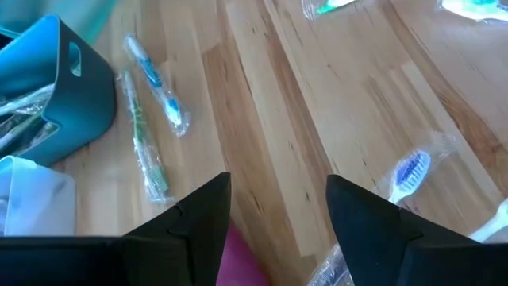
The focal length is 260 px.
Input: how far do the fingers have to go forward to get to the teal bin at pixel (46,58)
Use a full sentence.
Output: Only counting the approach direction, the teal bin at pixel (46,58) is forward of the fingertip plane by 0.258 meters.
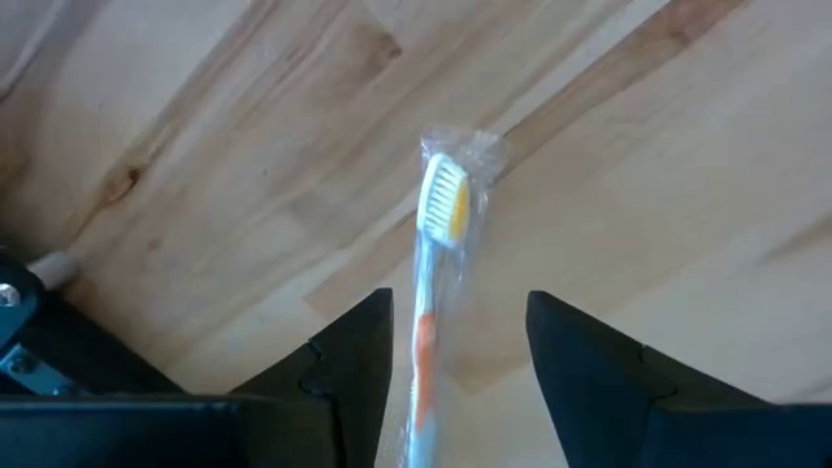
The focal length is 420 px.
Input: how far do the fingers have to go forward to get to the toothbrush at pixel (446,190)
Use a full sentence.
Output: Only counting the approach direction, the toothbrush at pixel (446,190) is forward of the fingertip plane by 0.050 meters.
